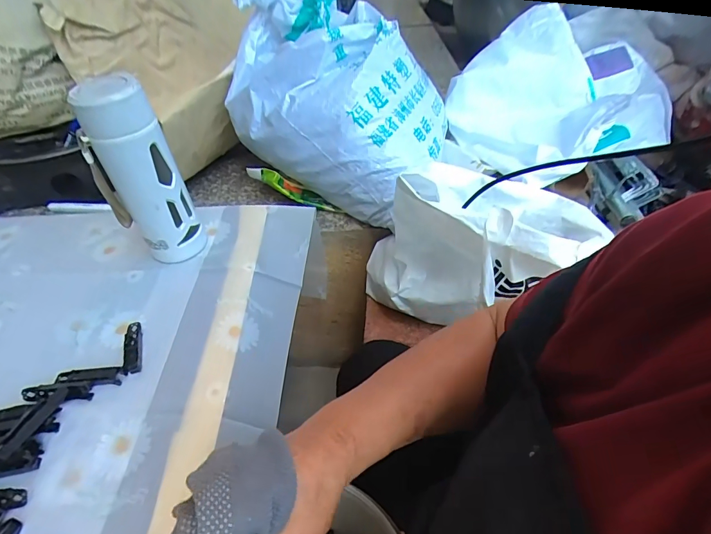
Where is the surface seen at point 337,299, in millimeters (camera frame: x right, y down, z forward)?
(-36, 66, 812)

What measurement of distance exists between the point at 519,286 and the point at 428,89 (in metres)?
0.379

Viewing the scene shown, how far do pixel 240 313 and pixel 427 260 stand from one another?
0.855ft

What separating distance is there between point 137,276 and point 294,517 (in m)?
0.376

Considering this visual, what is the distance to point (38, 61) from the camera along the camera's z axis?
62.1cm

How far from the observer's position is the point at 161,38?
763mm

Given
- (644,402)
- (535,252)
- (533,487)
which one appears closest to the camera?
(644,402)

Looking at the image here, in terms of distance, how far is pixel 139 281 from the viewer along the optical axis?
486mm

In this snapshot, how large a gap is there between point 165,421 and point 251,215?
296 mm

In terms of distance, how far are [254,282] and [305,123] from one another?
0.896 ft

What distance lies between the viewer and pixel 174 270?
0.492 m

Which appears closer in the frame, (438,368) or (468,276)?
(438,368)

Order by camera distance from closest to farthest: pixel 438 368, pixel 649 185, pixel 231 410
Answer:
pixel 438 368
pixel 231 410
pixel 649 185

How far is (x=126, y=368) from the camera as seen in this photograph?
0.399 metres

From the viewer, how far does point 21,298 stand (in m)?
0.478

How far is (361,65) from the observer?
594 mm

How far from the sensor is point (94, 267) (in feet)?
1.677

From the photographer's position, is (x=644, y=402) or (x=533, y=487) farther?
(x=533, y=487)

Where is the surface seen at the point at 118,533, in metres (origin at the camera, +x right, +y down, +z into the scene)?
(-0.183, 0.206, 0.307)

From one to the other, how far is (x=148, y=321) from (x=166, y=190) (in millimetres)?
149

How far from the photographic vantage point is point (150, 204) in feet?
1.466

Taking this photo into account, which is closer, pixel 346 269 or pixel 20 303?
pixel 20 303

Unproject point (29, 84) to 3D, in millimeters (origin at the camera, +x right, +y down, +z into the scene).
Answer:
(-515, -289, 628)
